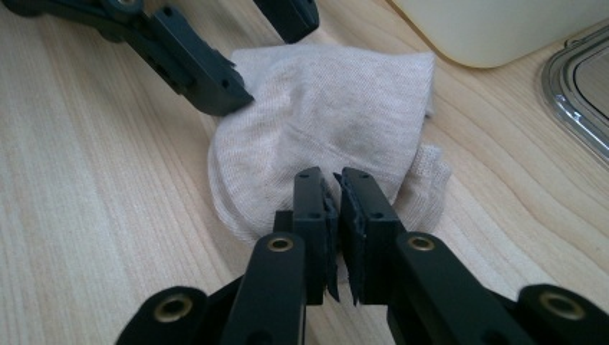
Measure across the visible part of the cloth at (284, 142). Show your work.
Real span ≈ 6.7 cm
Opposite edges: (210, 147), (420, 134)
Span in pixels = √((420 - 210)² + (147 - 134)²) = 210 px
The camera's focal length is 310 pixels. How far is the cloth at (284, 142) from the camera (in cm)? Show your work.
Depth = focal length · real span / span in pixels = 310 · 6.7 / 210 = 9.9 cm
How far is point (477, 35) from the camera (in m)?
0.139
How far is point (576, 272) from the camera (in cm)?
11.7
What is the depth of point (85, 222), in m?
0.115
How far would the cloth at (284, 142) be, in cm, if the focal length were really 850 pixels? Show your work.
Depth = focal length · real span / span in pixels = 850 · 6.7 / 210 = 27.1 cm
